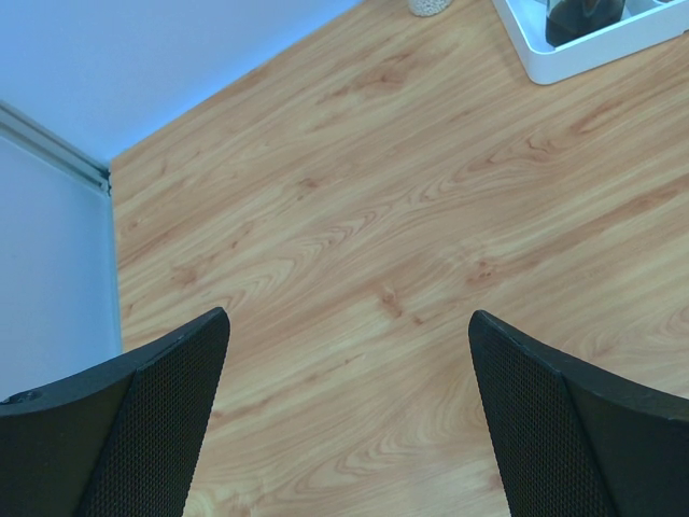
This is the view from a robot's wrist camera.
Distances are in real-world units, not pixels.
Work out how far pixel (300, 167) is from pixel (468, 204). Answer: 20.8 cm.
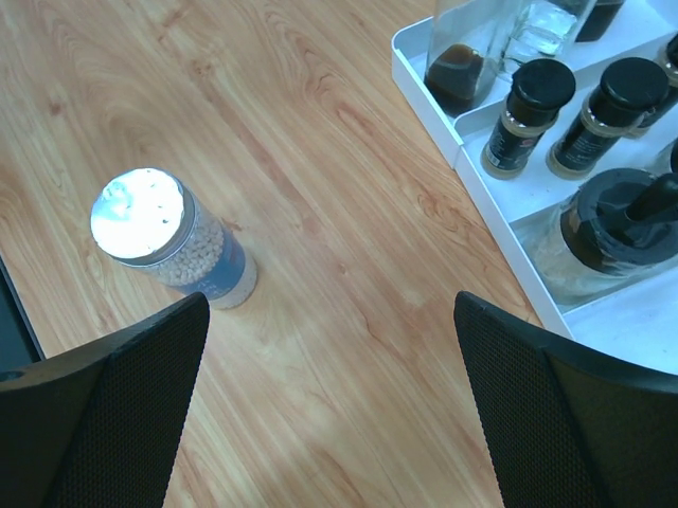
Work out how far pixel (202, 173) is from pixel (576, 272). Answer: 33.4 cm.
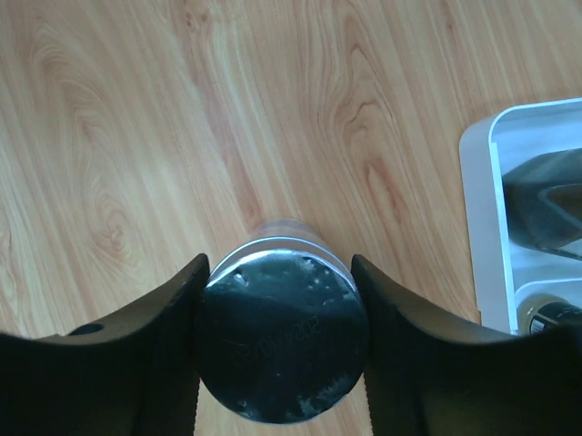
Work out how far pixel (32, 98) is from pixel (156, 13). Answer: 11.0 cm.
